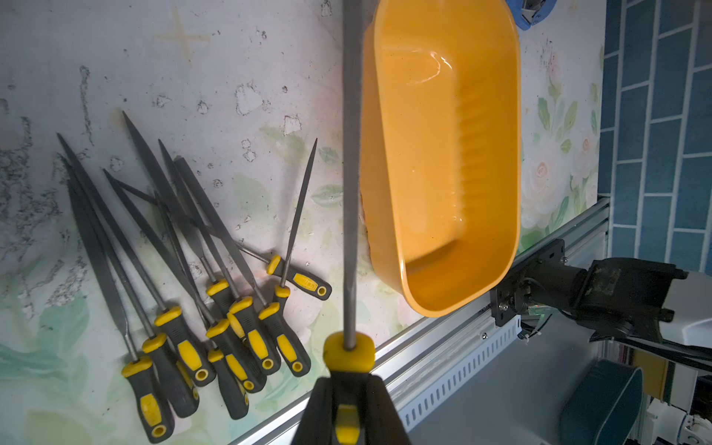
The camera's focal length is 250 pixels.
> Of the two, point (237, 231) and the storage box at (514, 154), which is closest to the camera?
point (237, 231)
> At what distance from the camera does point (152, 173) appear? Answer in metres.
0.164 m
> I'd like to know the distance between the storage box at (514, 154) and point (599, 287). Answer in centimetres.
20.8 cm
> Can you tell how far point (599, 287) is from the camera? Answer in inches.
12.1 in
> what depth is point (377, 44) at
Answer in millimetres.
155 mm
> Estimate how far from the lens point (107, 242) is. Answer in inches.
6.3 in
